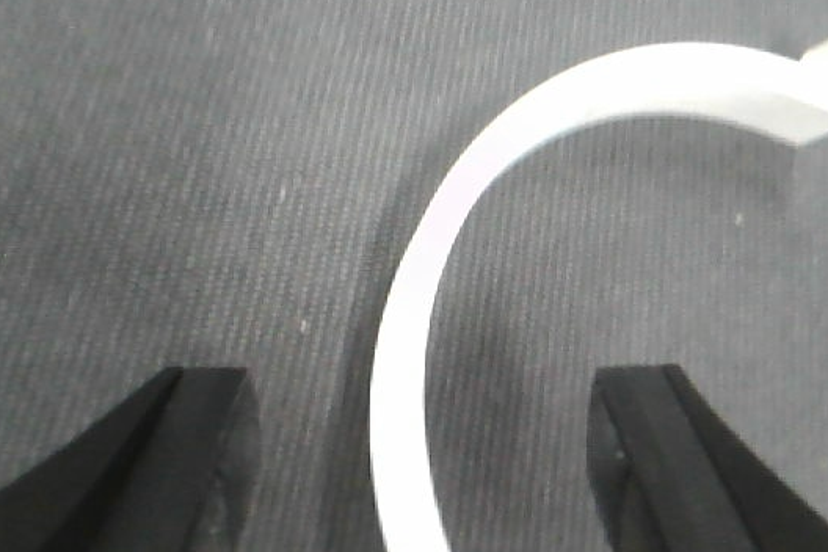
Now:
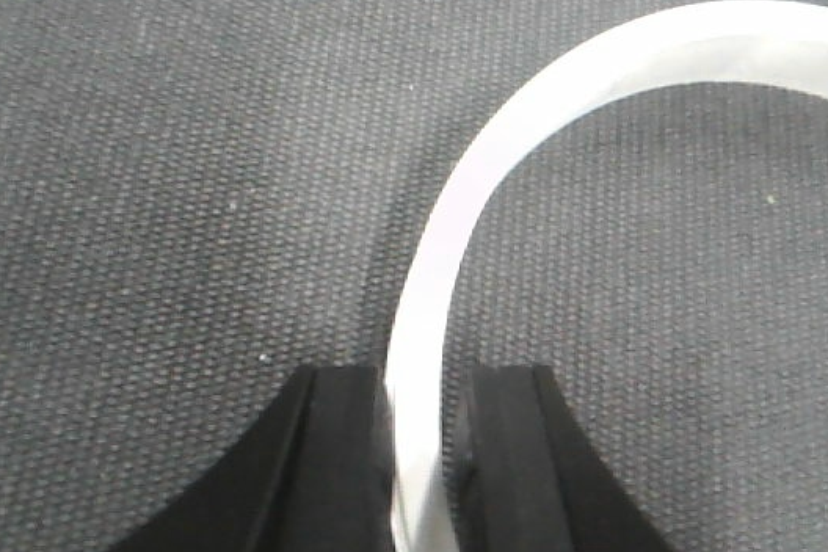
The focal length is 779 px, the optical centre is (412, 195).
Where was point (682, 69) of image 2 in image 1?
[672, 101]
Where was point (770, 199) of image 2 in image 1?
[738, 218]
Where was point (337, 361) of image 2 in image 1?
[365, 330]
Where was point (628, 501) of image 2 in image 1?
on the gripper
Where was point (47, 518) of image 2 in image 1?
hidden
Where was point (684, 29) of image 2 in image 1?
[676, 68]
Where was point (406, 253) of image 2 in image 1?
hidden
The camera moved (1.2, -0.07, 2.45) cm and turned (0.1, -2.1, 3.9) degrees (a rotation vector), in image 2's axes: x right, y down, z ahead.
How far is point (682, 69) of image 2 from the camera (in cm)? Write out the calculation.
Same point in image 1: (672, 101)
Lens distortion: small
Without the rotation = (672, 101) rotated by (-0.1, 2.1, -3.9) degrees = (697, 83)
Shift in x = 697 - 682 = 15 px
Pixels from centre = 697 - 412 = 285 px
Depth = (focal length * move right - pixels from centre * move ahead) / shift = (779 * 1.2 - 285 * 2.45) / 15 = (934.8 - 698.25) / 15 = 236.55 / 15 = 15.8 cm
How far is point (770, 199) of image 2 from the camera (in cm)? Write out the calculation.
Same point in image 1: (738, 218)
Lens distortion: small
Without the rotation = (738, 218) rotated by (-0.1, 2.1, -3.9) degrees = (773, 196)
Shift in x = 773 - 770 = 3 px, too small to triangulate
Depth ≈ 17.1 cm
